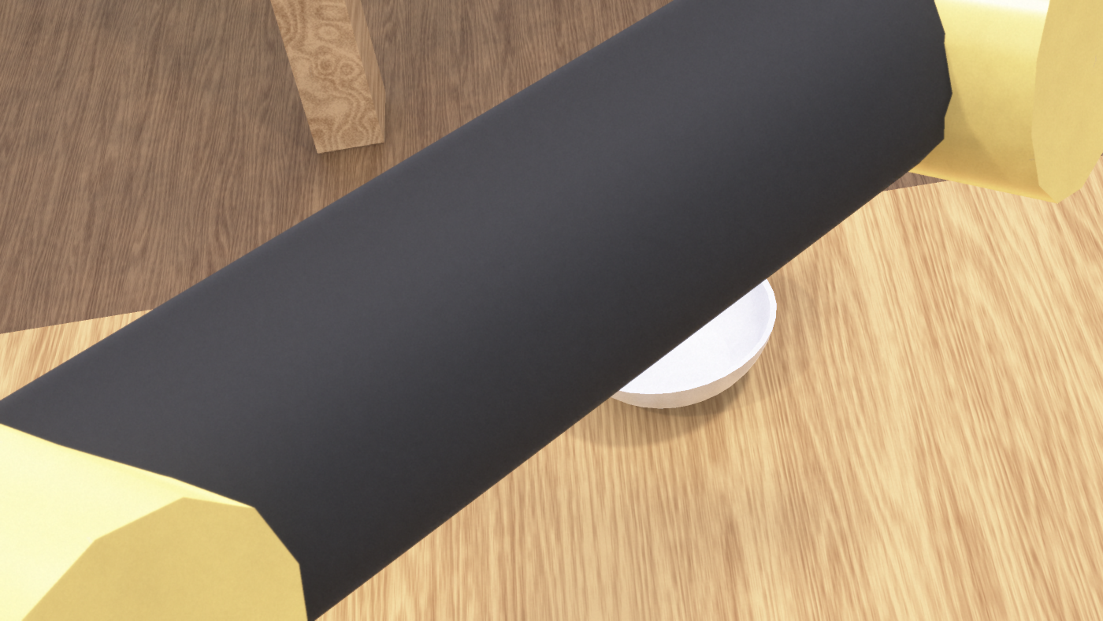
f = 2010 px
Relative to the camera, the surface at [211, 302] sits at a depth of 42 centimeters.
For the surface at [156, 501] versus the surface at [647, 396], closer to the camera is the surface at [156, 501].
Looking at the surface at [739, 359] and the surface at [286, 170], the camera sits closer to the surface at [739, 359].
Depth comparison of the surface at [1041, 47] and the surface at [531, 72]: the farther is the surface at [531, 72].
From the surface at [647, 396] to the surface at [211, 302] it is 54 centimeters.
